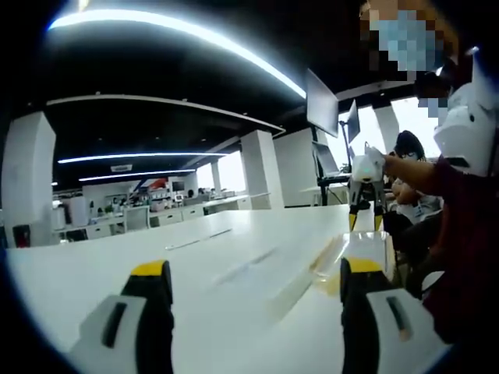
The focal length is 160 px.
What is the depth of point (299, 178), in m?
5.431
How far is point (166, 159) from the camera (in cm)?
579.7
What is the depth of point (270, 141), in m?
5.170
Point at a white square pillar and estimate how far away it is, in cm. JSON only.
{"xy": [259, 160], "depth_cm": 486.8}
